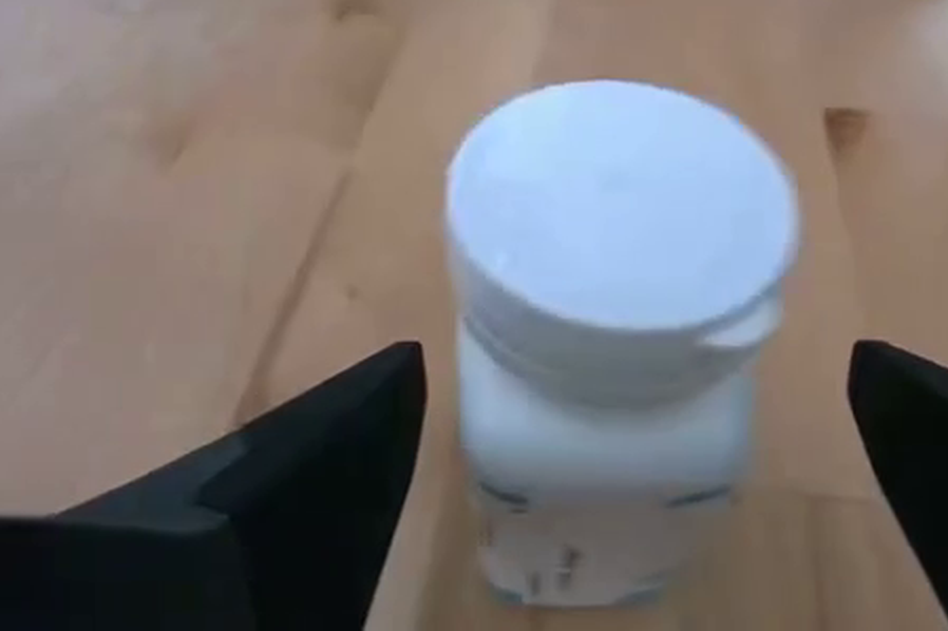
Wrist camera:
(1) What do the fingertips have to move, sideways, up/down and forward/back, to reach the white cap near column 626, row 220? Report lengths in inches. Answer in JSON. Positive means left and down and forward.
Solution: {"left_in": 0.2, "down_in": -1.4, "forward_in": -1.2}
